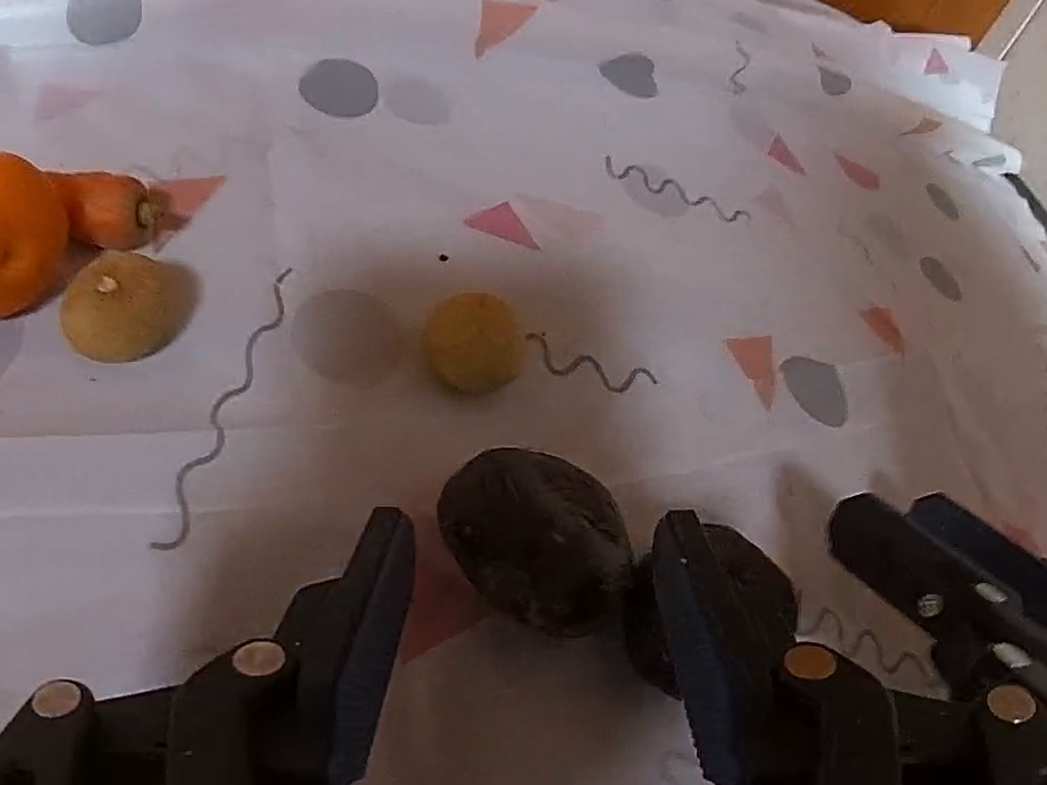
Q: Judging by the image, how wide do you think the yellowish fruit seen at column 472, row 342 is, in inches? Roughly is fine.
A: Approximately 1 inch.
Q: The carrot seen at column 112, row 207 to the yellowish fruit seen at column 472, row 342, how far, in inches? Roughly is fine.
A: Approximately 4 inches.
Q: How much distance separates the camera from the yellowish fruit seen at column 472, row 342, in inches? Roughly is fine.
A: Approximately 7 inches.
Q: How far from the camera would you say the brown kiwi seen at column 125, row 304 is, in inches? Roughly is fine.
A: Approximately 5 inches.
